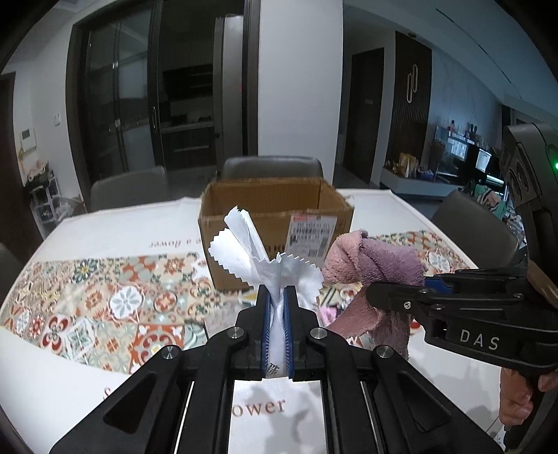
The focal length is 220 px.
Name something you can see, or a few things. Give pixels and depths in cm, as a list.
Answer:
- table (105, 227): 53.6 cm

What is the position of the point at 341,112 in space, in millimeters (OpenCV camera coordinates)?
(1111, -2113, 3089)

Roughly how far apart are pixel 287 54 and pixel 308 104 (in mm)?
397

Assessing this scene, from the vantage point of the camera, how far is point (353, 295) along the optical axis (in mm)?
365

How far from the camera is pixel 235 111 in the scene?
4.403 feet

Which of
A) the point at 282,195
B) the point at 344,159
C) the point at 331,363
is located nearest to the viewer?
the point at 331,363

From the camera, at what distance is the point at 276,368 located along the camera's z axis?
92mm

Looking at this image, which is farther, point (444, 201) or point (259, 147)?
point (259, 147)

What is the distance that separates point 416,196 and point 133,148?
3051mm

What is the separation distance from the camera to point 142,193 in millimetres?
666

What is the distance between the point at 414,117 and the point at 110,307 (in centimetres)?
316.4

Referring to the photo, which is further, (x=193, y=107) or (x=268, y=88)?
(x=193, y=107)

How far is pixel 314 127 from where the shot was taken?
1.355 m

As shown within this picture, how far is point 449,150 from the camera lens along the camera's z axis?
2.208m

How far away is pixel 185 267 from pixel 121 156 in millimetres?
1521

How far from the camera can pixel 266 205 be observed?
436 millimetres

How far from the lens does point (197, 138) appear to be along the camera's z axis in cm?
289.0

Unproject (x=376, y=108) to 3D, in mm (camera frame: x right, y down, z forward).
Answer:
(1358, -1757, 2313)
